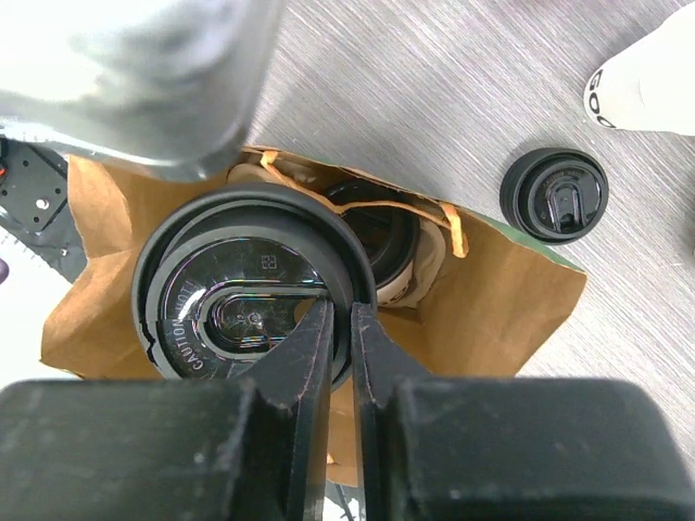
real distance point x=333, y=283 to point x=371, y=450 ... 8.3 cm.
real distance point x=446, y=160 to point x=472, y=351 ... 23.6 cm.
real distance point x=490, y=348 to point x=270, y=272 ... 13.2 cm.
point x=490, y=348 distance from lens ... 21.9 cm.
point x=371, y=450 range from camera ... 5.8 cm.
